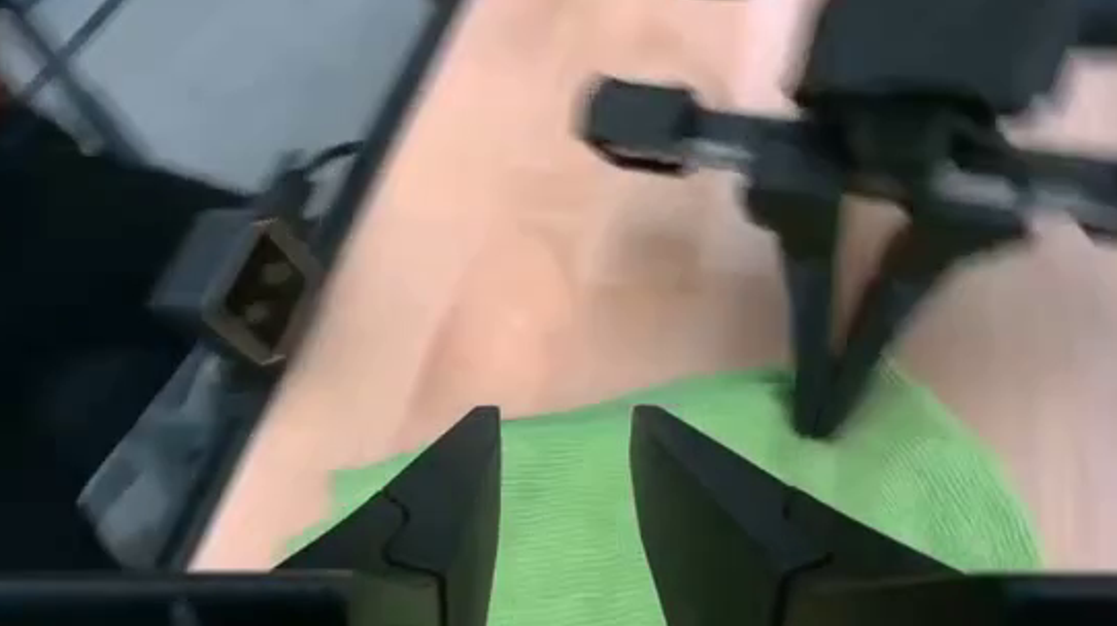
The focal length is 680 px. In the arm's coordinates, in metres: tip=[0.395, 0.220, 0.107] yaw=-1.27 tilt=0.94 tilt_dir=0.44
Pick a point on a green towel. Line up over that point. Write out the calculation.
Green towel: at (909, 476)
Spot straight below the gripper: (621, 580)
Error right in the image ≈ 0.091 m
Error up in the image ≈ 0.028 m
Image right, in the arm's axes = (cos(yaw), sin(yaw)) = (cos(-1.27), sin(-1.27)) = (0.296, -0.955)
Image up, in the arm's axes = (-sin(yaw), cos(yaw)) = (0.955, 0.296)
Move = error right × image right + error up × image up = 0.091 × (0.296, -0.955) + 0.028 × (0.955, 0.296) = (0.054, -0.079) m
Target = tip + move = (0.395, 0.220) + (0.054, -0.079) = (0.449, 0.141) m
Length of the move = √(0.054² + (-0.079)²) = 0.096 m
Lined up before the move (within 0.02 m)? 0.096 ≥ 0.02, so no
